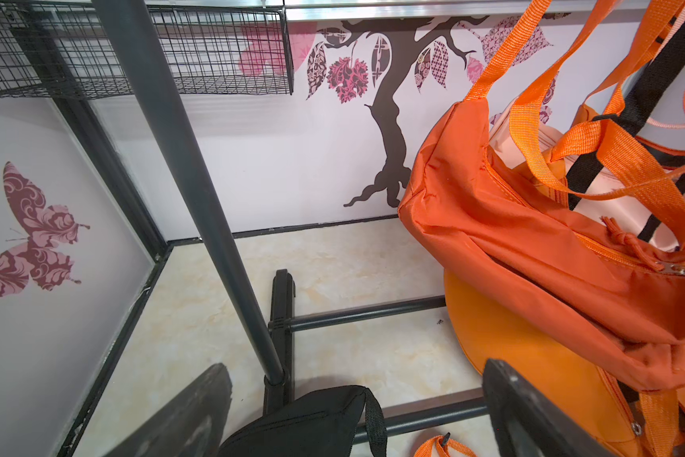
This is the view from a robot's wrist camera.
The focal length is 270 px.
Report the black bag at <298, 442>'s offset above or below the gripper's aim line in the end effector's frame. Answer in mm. 247 millimeters down
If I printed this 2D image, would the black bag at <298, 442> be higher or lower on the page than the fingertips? lower
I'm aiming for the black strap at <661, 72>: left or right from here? right
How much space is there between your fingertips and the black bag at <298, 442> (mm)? 275 millimeters
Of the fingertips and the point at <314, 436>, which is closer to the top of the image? the fingertips
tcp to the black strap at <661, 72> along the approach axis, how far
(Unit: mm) 197 millimeters
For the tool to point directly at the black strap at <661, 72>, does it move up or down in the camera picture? up
